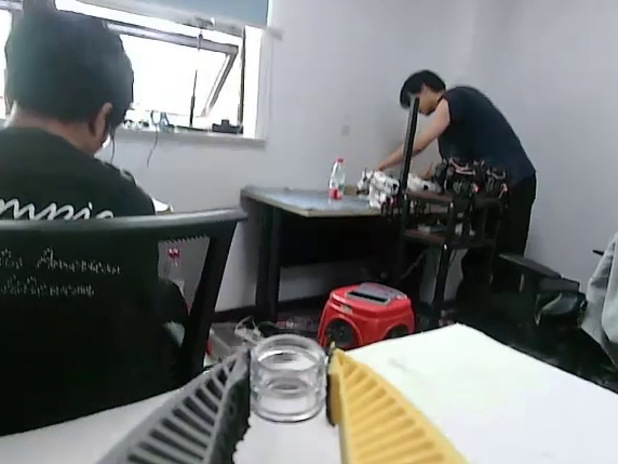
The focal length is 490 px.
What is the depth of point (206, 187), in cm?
212.0
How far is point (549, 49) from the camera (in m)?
2.337
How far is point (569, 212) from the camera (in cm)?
228.5
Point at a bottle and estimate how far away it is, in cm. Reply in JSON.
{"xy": [337, 181], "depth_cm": 217.0}
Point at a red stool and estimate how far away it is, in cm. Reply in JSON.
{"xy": [363, 314], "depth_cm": 154.6}
